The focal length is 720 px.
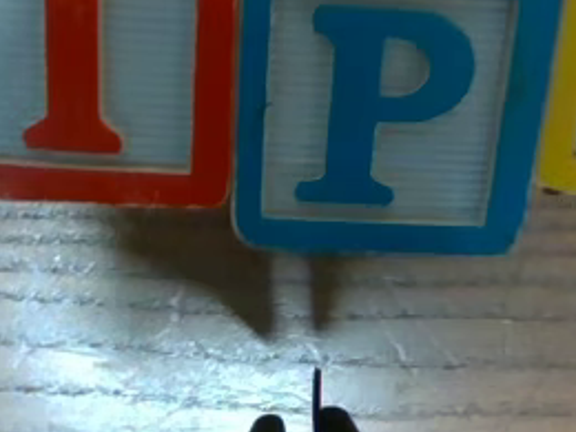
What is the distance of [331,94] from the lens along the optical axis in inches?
2.64

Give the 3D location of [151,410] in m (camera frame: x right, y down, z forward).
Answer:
(-0.022, 0.031, 0.115)

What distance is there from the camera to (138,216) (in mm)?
103

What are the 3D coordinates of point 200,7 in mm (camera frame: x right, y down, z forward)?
(-8, -19, 64)

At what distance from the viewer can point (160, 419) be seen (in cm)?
11.5

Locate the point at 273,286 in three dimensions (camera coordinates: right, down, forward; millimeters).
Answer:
(-2, 11, 108)

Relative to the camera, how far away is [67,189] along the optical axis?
6.9 centimetres

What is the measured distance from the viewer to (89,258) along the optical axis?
10.5 cm

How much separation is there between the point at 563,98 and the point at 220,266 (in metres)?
0.056

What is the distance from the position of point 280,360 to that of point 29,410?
4.1 centimetres

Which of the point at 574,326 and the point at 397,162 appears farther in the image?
the point at 574,326

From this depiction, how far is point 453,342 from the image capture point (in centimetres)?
11.3

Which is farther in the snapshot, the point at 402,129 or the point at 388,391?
the point at 388,391

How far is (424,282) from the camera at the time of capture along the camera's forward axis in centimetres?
10.9

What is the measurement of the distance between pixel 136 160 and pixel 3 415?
0.066 meters

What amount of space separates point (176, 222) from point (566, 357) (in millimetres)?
65

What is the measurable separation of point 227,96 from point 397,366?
0.063 metres

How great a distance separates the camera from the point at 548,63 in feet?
0.221

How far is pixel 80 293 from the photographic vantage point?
0.351 ft

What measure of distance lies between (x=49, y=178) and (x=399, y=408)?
0.072 metres
